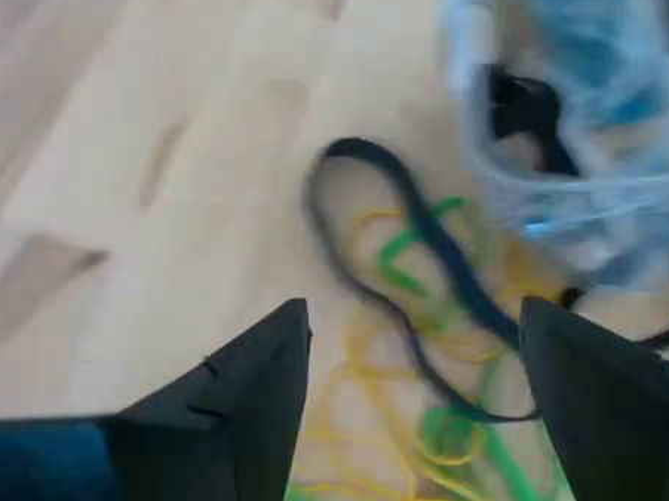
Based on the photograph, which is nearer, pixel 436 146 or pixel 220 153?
pixel 220 153

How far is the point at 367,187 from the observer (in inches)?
8.82

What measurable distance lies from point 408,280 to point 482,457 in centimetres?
8.2

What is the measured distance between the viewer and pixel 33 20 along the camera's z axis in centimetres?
20.5

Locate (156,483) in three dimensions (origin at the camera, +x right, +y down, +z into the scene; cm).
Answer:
(-1.6, 2.1, 4.4)

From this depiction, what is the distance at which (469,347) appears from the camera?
0.705 feet

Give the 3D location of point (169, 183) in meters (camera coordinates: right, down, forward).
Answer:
(-0.066, -0.027, 0.201)

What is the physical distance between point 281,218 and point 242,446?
150mm

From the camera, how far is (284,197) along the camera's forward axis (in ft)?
0.696

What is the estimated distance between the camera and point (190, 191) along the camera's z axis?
0.202 meters

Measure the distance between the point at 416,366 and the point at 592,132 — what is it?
0.181m

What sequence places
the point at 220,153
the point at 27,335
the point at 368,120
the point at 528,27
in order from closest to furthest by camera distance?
the point at 27,335, the point at 220,153, the point at 368,120, the point at 528,27

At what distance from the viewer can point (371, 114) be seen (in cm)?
23.6

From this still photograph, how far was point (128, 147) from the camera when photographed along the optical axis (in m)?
0.200

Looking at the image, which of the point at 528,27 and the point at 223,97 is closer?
the point at 223,97

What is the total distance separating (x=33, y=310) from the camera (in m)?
0.177

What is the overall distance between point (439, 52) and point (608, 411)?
0.758ft

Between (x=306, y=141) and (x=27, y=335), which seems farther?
(x=306, y=141)

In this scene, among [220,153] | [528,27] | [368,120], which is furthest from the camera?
[528,27]

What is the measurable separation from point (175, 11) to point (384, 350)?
0.178 meters

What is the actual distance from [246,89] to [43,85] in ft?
0.258

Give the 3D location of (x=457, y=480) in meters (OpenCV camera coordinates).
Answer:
(0.051, 0.095, 0.196)

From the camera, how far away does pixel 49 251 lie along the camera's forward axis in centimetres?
18.3
